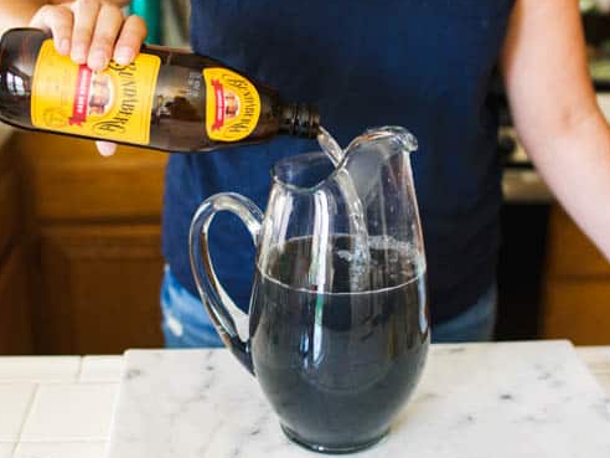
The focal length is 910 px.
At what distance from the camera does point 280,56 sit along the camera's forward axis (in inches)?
36.5

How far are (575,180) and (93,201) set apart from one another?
1162 millimetres

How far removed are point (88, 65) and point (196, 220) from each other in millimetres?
129

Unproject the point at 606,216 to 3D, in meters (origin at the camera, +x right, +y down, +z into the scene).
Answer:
(0.30, -0.01, 0.91)

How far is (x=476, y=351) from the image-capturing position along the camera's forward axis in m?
0.77

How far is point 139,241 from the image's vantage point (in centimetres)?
189

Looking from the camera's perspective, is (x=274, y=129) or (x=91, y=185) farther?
(x=91, y=185)

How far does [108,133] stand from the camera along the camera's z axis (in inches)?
25.2

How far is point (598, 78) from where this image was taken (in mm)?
1793

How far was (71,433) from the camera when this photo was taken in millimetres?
682

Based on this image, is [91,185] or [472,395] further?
[91,185]

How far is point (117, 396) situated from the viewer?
2.40 feet

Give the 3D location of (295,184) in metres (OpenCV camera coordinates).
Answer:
(-0.01, -0.03, 0.64)

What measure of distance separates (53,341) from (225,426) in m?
1.39

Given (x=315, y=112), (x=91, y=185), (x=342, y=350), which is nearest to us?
(x=342, y=350)

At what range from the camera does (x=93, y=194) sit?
185 centimetres

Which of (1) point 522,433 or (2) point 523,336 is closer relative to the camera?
(1) point 522,433

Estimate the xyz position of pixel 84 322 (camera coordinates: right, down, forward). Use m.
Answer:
(-0.47, 0.20, 1.95)

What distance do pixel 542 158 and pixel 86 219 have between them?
3.74ft

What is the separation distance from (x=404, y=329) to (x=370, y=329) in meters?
0.03

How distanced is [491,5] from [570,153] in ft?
0.57

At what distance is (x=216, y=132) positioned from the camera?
0.69 m

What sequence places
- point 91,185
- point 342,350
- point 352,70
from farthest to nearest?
1. point 91,185
2. point 352,70
3. point 342,350
